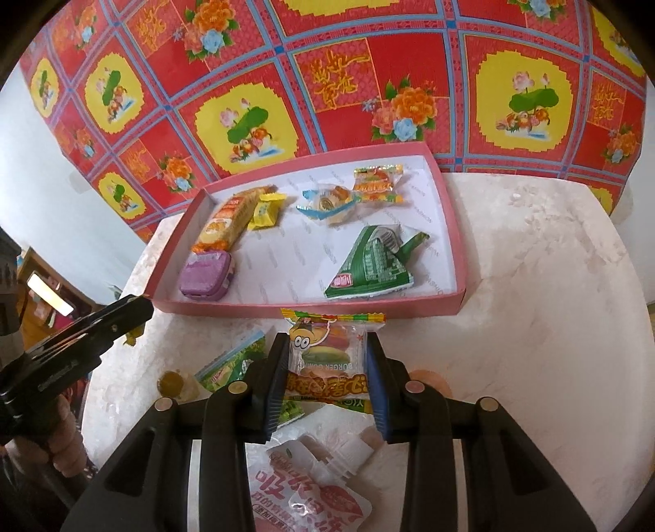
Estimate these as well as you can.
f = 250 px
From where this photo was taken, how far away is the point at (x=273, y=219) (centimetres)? Approximately 24.0 centimetres.
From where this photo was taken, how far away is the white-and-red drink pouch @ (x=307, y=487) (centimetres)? Approximately 9.4 centimetres.
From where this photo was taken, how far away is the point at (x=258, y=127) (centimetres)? Approximately 22.5 centimetres.
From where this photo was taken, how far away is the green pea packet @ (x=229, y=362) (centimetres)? Approximately 14.7 centimetres.
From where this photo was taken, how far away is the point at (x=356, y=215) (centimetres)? Approximately 22.1 centimetres.
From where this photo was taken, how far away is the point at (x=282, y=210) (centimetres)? Approximately 25.6 centimetres.
